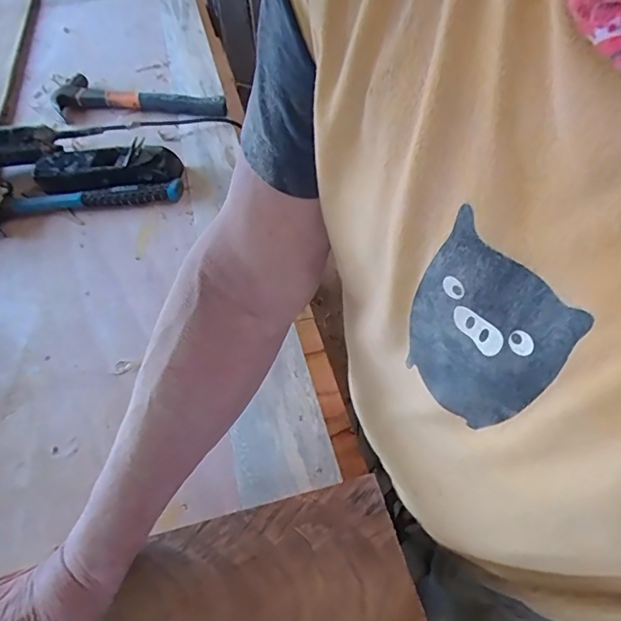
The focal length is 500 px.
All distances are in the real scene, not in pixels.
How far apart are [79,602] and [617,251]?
0.376 metres

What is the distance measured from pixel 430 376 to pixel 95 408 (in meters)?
0.371

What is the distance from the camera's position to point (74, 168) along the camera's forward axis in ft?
2.381

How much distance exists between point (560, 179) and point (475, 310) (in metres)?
0.072

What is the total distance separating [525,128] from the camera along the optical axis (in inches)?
6.67

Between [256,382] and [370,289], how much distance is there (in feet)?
0.449

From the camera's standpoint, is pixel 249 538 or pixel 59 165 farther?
pixel 59 165

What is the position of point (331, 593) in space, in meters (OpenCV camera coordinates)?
(0.016, 0.214, 0.381)

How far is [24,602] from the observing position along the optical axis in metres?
0.340

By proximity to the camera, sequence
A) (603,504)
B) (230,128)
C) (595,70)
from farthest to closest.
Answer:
(230,128)
(603,504)
(595,70)

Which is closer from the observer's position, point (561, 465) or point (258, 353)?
point (561, 465)

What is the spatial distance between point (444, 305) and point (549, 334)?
5.1cm

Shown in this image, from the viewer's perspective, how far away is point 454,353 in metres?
0.250

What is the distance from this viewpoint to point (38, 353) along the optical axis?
0.560 m

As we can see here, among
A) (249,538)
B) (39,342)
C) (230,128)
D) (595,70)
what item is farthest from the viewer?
(230,128)

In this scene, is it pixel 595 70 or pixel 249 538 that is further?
pixel 249 538

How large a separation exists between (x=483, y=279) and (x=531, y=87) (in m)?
0.075

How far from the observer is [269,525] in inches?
16.36

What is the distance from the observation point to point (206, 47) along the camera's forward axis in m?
1.064

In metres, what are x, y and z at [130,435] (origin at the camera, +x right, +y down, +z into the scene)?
(-0.128, 0.088, 0.356)

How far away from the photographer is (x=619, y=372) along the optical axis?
18.3cm

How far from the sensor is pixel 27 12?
4.107 feet

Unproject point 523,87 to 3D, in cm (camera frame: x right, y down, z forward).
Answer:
(7.0, -7.3, 16.4)
